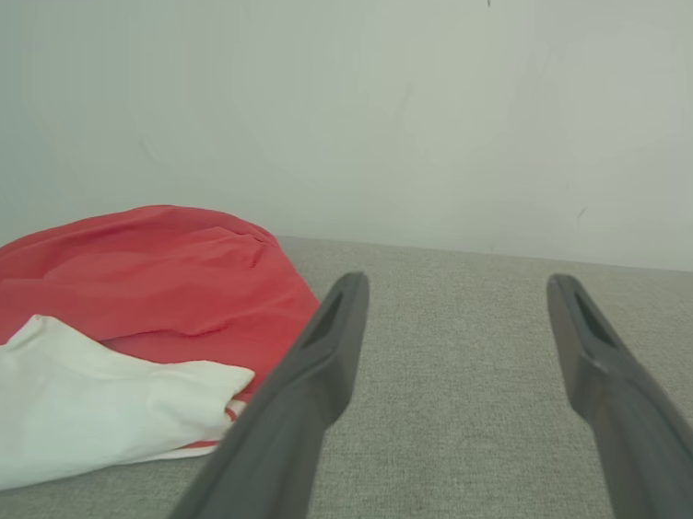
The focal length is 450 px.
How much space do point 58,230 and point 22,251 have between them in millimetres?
30

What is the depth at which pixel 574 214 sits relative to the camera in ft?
1.966

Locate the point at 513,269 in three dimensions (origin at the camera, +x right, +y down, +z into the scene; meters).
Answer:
(0.164, 0.009, 0.419)

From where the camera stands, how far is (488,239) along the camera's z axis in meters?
0.630

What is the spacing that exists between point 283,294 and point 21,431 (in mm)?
151

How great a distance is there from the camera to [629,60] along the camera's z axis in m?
0.511

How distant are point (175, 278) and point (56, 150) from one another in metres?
0.446

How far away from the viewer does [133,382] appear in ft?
0.803

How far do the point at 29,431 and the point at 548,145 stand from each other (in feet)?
1.911

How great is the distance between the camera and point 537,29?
20.23 inches

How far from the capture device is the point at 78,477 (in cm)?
23.0

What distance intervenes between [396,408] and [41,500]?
0.168 metres

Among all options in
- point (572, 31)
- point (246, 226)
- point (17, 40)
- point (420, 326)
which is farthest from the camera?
point (17, 40)

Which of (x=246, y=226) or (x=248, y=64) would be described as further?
(x=248, y=64)

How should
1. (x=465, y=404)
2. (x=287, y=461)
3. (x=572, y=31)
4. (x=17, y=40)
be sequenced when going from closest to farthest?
(x=287, y=461)
(x=465, y=404)
(x=572, y=31)
(x=17, y=40)

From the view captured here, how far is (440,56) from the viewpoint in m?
0.541

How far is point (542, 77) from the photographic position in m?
0.533

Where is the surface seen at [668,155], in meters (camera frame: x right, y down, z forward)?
(0.445, -0.149, 0.548)

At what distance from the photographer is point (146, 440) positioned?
0.226 metres

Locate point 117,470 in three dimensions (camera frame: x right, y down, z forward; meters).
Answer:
(-0.107, 0.100, 0.231)

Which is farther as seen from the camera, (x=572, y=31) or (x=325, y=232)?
(x=325, y=232)

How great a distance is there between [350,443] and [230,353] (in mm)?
85

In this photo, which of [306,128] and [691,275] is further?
[306,128]
